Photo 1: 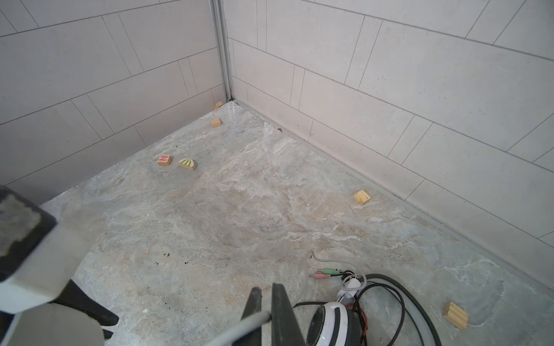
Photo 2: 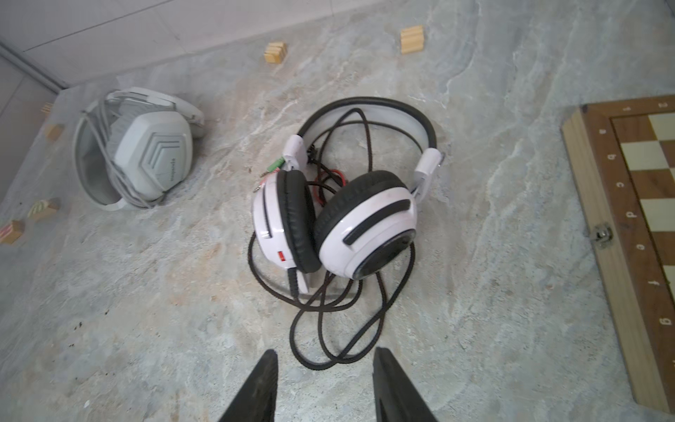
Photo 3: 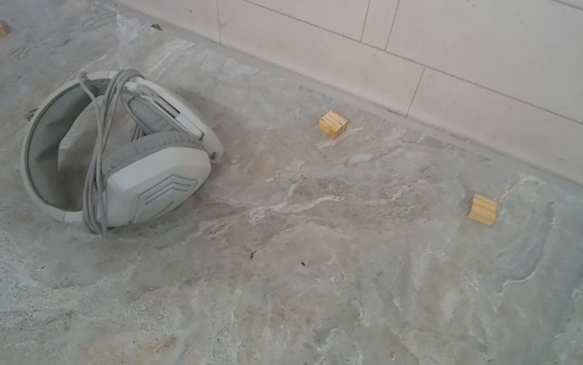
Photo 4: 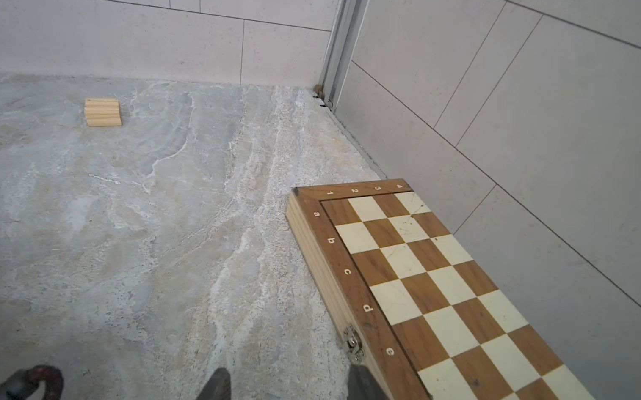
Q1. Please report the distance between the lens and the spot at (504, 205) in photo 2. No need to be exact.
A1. Along the camera's viewing axis, the spot at (504, 205) in photo 2 is 25 cm out.

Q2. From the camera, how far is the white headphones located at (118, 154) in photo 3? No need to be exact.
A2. The depth of the white headphones located at (118, 154) in photo 3 is 38 cm.

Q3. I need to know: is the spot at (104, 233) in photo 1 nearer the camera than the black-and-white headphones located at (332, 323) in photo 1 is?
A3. no

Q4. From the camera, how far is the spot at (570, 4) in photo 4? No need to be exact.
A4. The photo places the spot at (570, 4) in photo 4 at a depth of 26 cm.

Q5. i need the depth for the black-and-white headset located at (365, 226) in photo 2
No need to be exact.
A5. The distance from the camera to the black-and-white headset located at (365, 226) in photo 2 is 18 cm.

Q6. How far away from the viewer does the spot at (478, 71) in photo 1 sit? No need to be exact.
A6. Measured from the camera, the spot at (478, 71) in photo 1 is 33 cm away.

